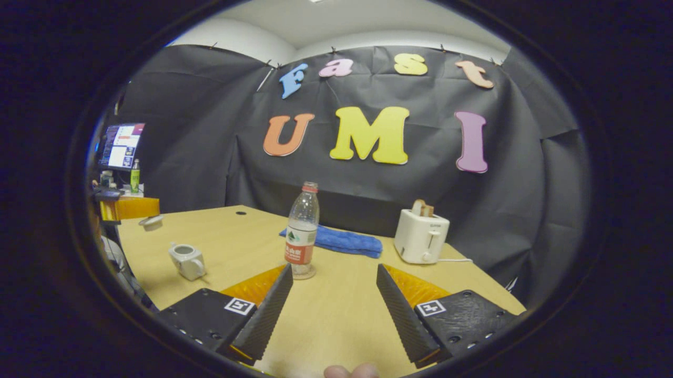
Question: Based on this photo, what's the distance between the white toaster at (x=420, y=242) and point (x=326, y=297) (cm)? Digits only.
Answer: 31.1

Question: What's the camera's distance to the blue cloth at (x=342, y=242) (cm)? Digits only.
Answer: 53.8

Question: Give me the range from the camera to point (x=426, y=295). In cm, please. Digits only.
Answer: 7.8

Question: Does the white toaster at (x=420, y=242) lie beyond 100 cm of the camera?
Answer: no

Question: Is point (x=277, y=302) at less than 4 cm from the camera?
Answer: no

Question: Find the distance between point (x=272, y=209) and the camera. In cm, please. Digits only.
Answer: 92.0

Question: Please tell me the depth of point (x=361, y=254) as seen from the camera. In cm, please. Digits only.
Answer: 50.4

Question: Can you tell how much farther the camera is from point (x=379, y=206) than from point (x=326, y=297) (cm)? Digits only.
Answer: 43.2

